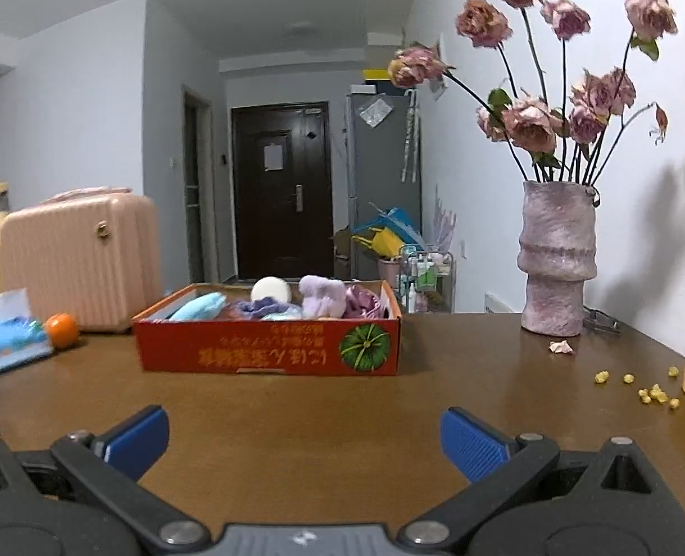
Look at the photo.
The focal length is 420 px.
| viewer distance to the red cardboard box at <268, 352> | 48.5cm. |
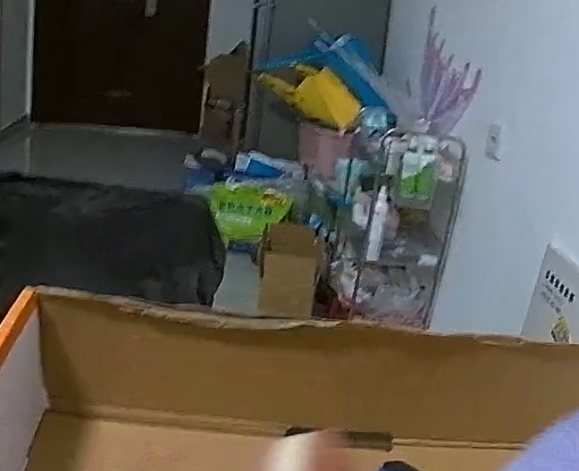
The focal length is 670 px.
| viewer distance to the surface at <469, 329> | 174.8cm. |
